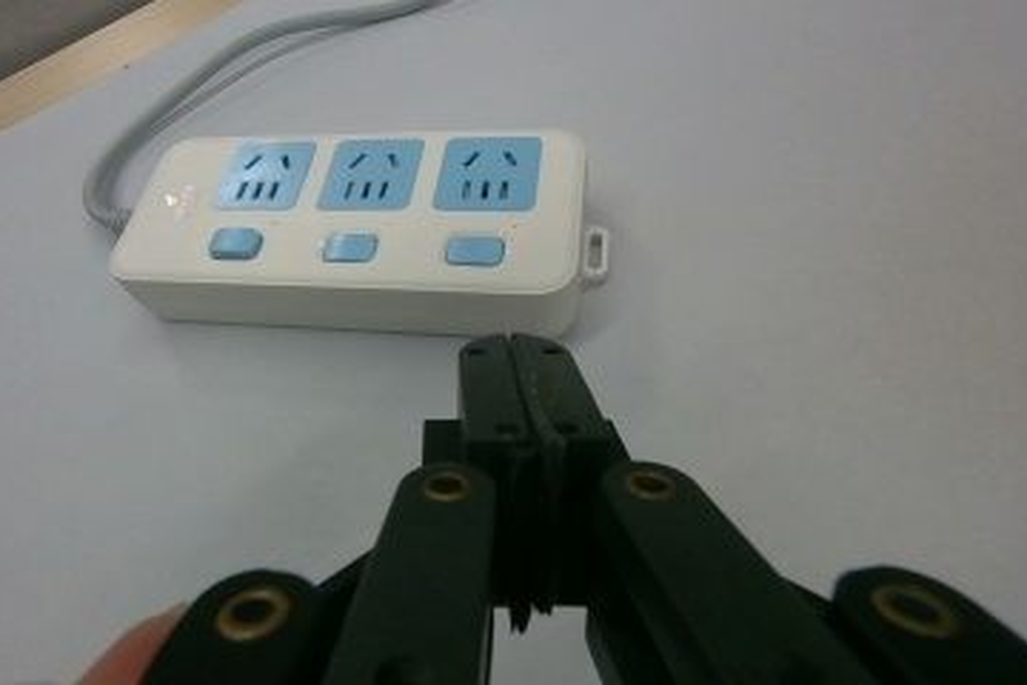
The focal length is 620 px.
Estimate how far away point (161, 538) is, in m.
0.20
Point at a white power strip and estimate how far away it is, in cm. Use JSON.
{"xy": [389, 232], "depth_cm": 20.5}
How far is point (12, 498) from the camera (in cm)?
21.3
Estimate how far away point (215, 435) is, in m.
0.21
